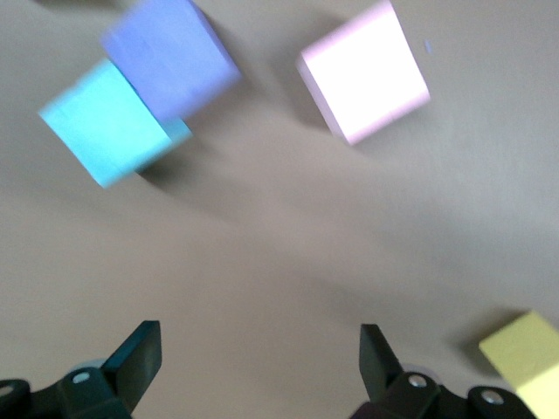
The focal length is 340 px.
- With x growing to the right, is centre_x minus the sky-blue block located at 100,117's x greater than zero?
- yes
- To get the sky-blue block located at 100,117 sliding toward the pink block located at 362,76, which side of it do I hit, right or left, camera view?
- left
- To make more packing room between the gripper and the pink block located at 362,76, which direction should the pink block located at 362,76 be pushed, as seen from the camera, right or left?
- right
